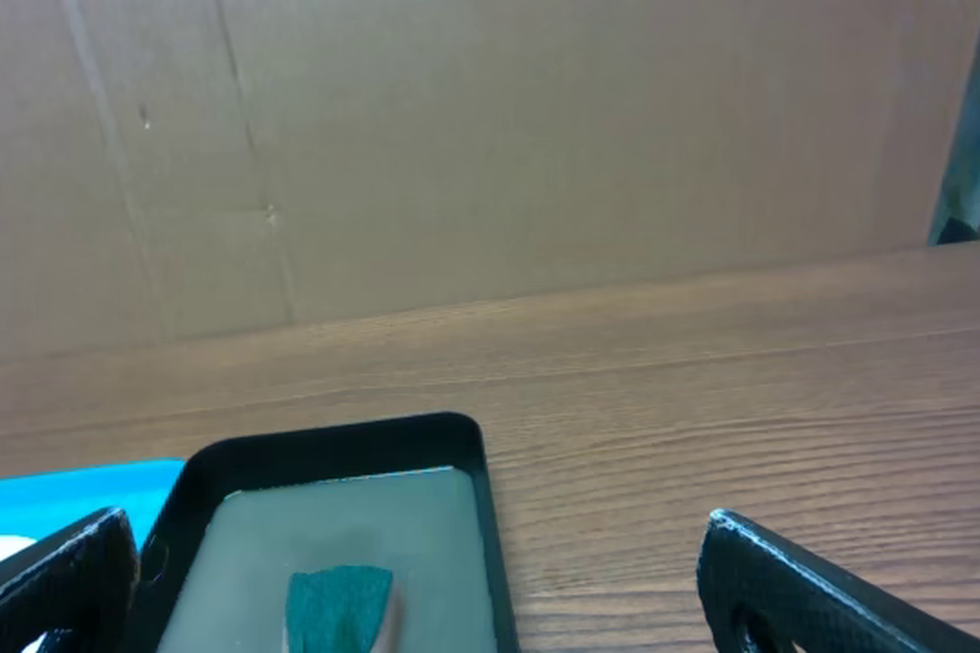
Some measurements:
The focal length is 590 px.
Measured at the fingertips, my distance to the black tray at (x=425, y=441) is 0.29 m.
